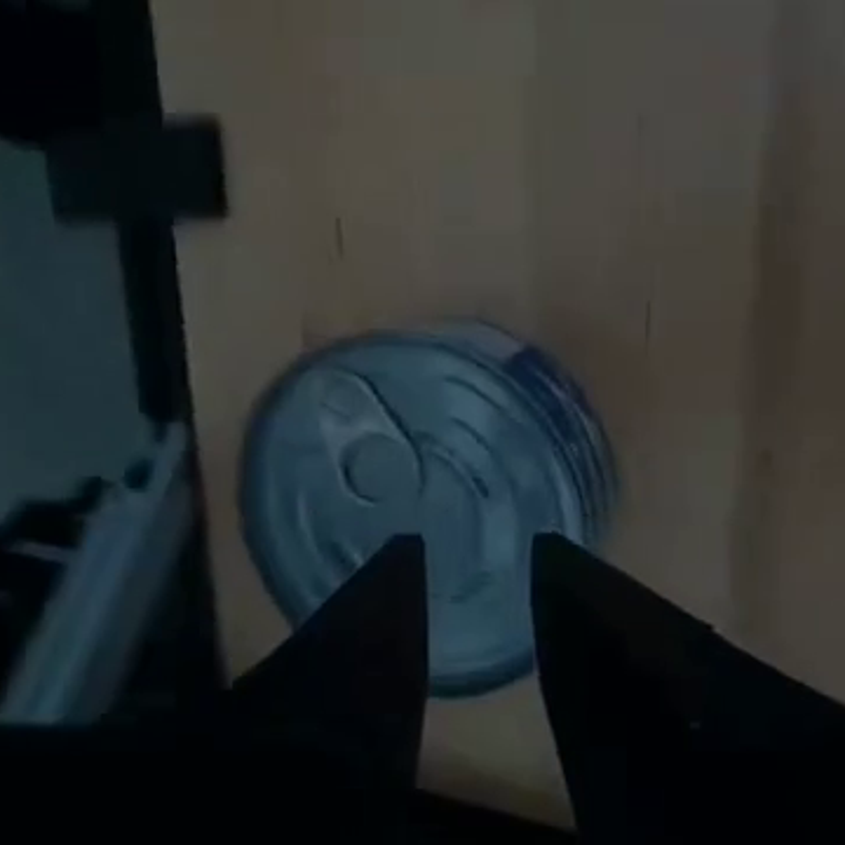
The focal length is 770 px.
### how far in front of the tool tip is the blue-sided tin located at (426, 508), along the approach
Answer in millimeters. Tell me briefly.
Around 50 mm forward.

